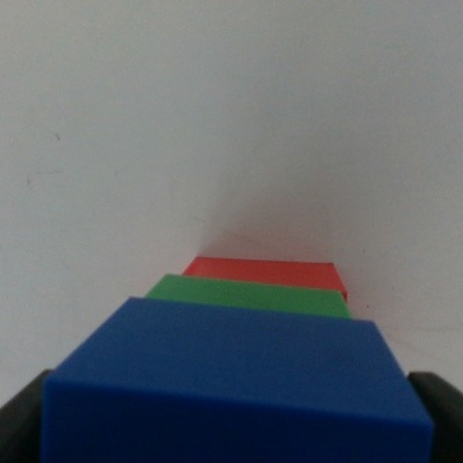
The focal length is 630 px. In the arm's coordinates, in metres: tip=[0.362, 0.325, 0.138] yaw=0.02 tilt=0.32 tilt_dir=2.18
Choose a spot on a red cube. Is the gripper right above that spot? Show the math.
Red cube: at (267, 271)
Going straight down, the gripper lands at: (234, 416)
Offset right in the picture ~ -0.001 m
Offset up in the picture ~ 0.016 m
Picture right, in the arm's axes = (cos(yaw), sin(yaw)) = (cos(0.02), sin(0.02)) = (1.000, 0.020)
Picture up, in the arm's axes = (-sin(yaw), cos(yaw)) = (-0.020, 1.000)
Move = offset right * picture right + offset up * picture up = -0.001 * (1.000, 0.020) + 0.016 * (-0.020, 1.000) = (-0.001, 0.016) m
New position = tip + move = (0.362, 0.325) + (-0.001, 0.016) = (0.361, 0.341) m
Length of the move = sqrt((-0.001)**2 + 0.016**2) = 0.016 m
Lined up (within 0.02 m)? 0.016 < 0.02, so yes
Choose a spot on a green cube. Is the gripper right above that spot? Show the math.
Green cube: at (249, 295)
Going straight down, the gripper lands at: (234, 416)
Offset right in the picture ~ -0.004 m
Offset up in the picture ~ 0.014 m
Picture right, in the arm's axes = (cos(yaw), sin(yaw)) = (cos(0.02), sin(0.02)) = (1.000, 0.020)
Picture up, in the arm's axes = (-sin(yaw), cos(yaw)) = (-0.020, 1.000)
Move = offset right * picture right + offset up * picture up = -0.004 * (1.000, 0.020) + 0.014 * (-0.020, 1.000) = (-0.004, 0.014) m
New position = tip + move = (0.362, 0.325) + (-0.004, 0.014) = (0.358, 0.339) m
Length of the move = sqrt((-0.004)**2 + 0.014**2) = 0.015 m
Lined up (within 0.02 m)? 0.015 < 0.02, so yes
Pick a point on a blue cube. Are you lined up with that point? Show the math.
Blue cube: at (232, 396)
Going straight down, the gripper lands at: (234, 416)
Offset right in the picture ~ 0.003 m
Offset up in the picture ~ 0.014 m
Picture right, in the arm's axes = (cos(yaw), sin(yaw)) = (cos(0.02), sin(0.02)) = (1.000, 0.020)
Picture up, in the arm's axes = (-sin(yaw), cos(yaw)) = (-0.020, 1.000)
Move = offset right * picture right + offset up * picture up = 0.003 * (1.000, 0.020) + 0.014 * (-0.020, 1.000) = (0.003, 0.014) m
New position = tip + move = (0.362, 0.325) + (0.003, 0.014) = (0.365, 0.339) m
Length of the move = sqrt(0.003**2 + 0.014**2) = 0.014 m
Lined up (within 0.02 m)? 0.014 < 0.02, so yes
